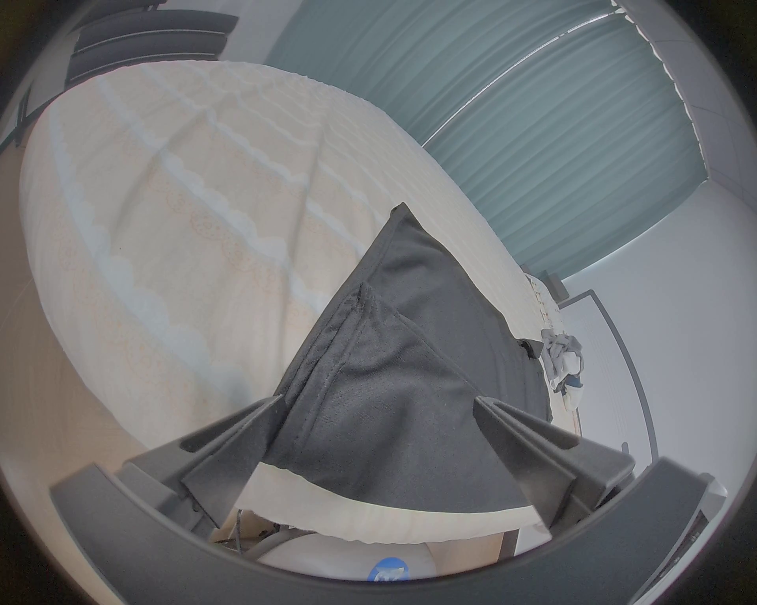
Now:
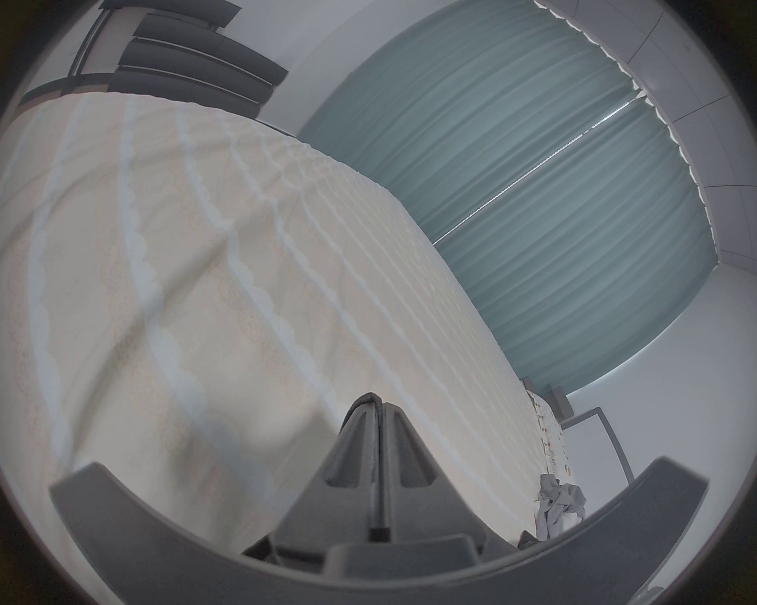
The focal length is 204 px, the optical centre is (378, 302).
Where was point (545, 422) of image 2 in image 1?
[541, 297]
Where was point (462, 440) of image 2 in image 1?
[467, 253]
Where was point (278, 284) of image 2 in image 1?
[351, 151]
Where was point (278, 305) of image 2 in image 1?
[356, 159]
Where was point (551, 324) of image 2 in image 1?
[542, 213]
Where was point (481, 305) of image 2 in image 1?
[475, 198]
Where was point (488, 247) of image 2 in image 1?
[475, 143]
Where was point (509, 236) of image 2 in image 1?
[494, 132]
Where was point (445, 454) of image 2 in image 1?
[457, 251]
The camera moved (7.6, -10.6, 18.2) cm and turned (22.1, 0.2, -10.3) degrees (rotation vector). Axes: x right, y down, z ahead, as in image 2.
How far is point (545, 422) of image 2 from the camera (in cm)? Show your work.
Match in image 1: (541, 297)
Lens distortion: too large to triangulate
Estimated depth: about 90.8 cm
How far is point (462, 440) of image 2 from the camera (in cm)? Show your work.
Match in image 1: (467, 253)
Lens distortion: too large to triangulate
Estimated depth: about 25.0 cm
